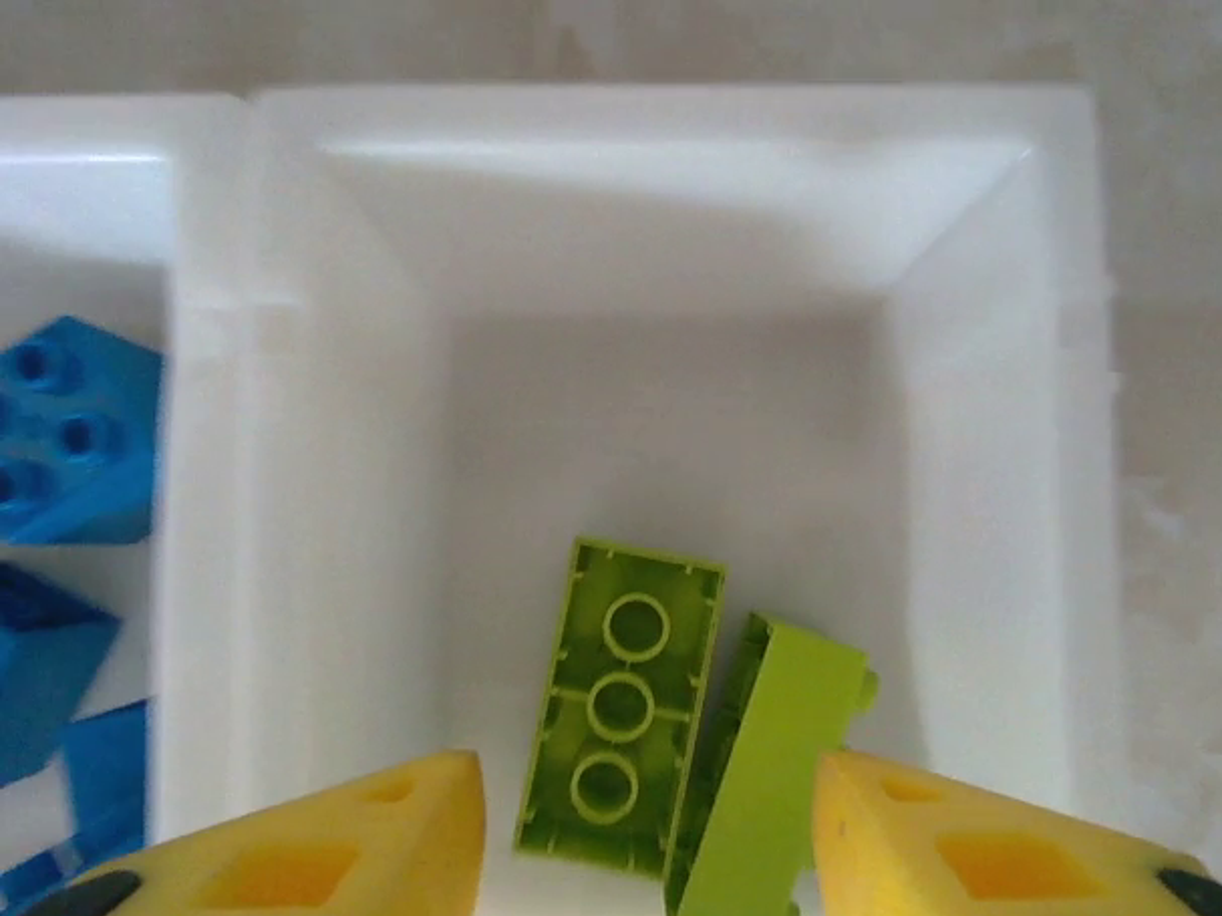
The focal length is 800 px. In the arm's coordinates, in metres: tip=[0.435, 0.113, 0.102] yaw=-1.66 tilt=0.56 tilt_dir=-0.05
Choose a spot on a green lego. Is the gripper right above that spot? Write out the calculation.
Green lego: at (641, 608)
Spot straight below the gripper: (656, 701)
Gap right in the picture ≈ -0.004 m
Gap up in the picture ≈ 0.019 m
Picture right, in the arm's axes = (cos(yaw), sin(yaw)) = (cos(-1.66), sin(-1.66)) = (-0.089, -0.996)
Picture up, in the arm's axes = (-sin(yaw), cos(yaw)) = (0.996, -0.089)
Move = gap right × picture right + gap up × picture up = -0.004 × (-0.089, -0.996) + 0.019 × (0.996, -0.089) = (0.019, 0.002) m
Goal = tip + move = (0.435, 0.113) + (0.019, 0.002) = (0.454, 0.115) m
Length of the move = √(0.019² + 0.002²) = 0.019 m
Lined up (within 0.02 m)? 0.019 < 0.02, so yes
